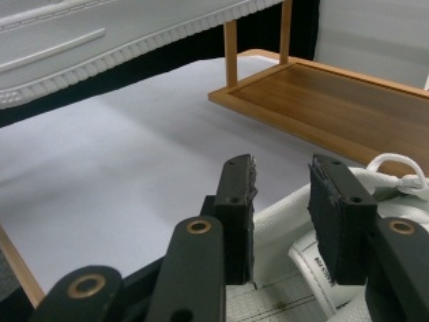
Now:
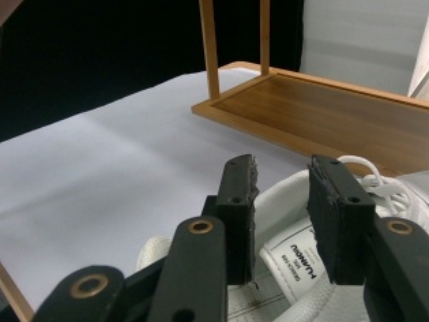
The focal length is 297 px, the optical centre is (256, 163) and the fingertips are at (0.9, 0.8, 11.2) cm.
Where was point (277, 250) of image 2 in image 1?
[309, 252]
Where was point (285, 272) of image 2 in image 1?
[318, 275]
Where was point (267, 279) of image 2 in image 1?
[293, 280]
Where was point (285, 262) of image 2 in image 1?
[318, 265]
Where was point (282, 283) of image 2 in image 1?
[314, 286]
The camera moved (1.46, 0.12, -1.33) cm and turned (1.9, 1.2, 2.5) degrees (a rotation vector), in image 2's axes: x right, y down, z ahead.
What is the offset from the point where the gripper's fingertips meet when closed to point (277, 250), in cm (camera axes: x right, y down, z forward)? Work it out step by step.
Same point in image 1: (309, 252)
Lens distortion: small
With the camera's turn undone = (309, 252) rotated by (-1.9, -1.2, -2.5) degrees = (307, 260)
Shift in x = 307 - 277 = 30 px
Pixels from centre = 307 - 256 = 51 px
Depth = (focal length · move right - pixels from centre · move ahead) / shift = (297 · 1.46 - 51 · (-1.33)) / 30 = (433.62 - (-67.83)) / 30 = 501.45 / 30 = 16.7 cm
Right of the camera = (x - centre x) · depth / focal length = (277 - 256) · 16.7 / 297 = 1.2 cm
Down from the camera = (y - centre y) · depth / focal length = (250 - 163) · 16.7 / 297 = 4.9 cm
From the fingertips = (right, down, depth) - fingertips = (1.2, 4.9, 16.7) - (0.9, 0.8, 11.2) = (0.3, 4.1, 5.5) cm
Between the fingers? no
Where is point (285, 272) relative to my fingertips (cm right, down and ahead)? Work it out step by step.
Same point in image 1: (318, 275)
Lens distortion: small
With the camera's turn undone = (318, 275) rotated by (-1.9, -1.2, -2.5) degrees = (317, 283)
Shift in x = 317 - 285 = 32 px
Pixels from centre = 317 - 256 = 61 px
Depth = (focal length · move right - pixels from centre · move ahead) / shift = (297 · 1.46 - 61 · (-1.33)) / 32 = (433.62 - (-81.13)) / 32 = 514.75 / 32 = 16.1 cm
Right of the camera = (x - centre x) · depth / focal length = (285 - 256) · 16.1 / 297 = 1.6 cm
Down from the camera = (y - centre y) · depth / focal length = (272 - 163) · 16.1 / 297 = 5.9 cm
From the fingertips = (right, down, depth) - fingertips = (1.6, 5.9, 16.1) - (0.9, 0.8, 11.2) = (0.7, 5.1, 4.9) cm
Between the fingers? no
